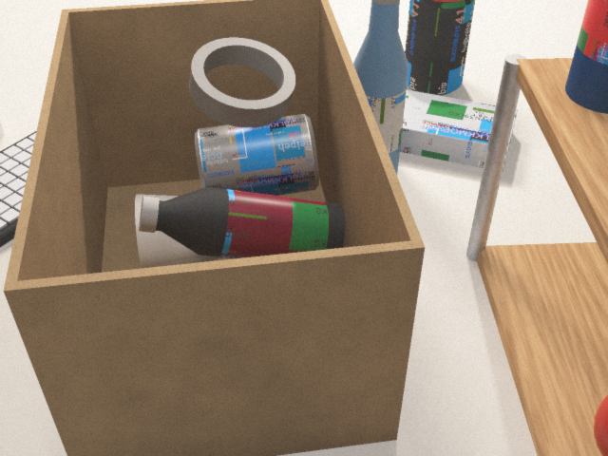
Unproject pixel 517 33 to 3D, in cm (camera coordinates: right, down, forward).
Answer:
(32.9, -30.0, 115.7)

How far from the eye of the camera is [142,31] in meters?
0.749

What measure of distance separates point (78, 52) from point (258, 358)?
15.83 inches

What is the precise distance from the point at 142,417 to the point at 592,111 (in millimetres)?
410

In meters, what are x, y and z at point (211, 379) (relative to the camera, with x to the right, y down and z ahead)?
(-0.066, 0.108, 0.534)

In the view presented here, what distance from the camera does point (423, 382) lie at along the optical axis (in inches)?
26.27

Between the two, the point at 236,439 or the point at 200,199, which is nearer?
the point at 236,439

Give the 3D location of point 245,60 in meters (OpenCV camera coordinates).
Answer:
(-0.057, -0.165, 0.737)

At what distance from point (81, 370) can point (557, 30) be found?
3.092 feet

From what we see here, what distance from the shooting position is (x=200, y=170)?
0.685 meters

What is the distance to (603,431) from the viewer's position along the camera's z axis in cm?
56.3

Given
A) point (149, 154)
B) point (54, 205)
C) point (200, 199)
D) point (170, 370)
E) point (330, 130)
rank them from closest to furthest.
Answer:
point (170, 370) → point (54, 205) → point (200, 199) → point (330, 130) → point (149, 154)

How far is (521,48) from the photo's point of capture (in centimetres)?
112.1

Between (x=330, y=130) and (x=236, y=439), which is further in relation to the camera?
(x=330, y=130)

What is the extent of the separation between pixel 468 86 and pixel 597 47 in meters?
0.498

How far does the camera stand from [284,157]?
68.7 cm

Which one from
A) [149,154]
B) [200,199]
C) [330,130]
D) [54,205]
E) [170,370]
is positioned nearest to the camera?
[170,370]

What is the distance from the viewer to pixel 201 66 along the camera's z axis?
693mm

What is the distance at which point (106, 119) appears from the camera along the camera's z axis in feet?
2.655

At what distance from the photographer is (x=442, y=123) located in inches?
35.84

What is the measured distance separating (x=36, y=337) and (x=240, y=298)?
13.3cm

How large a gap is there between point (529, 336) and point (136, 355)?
369mm
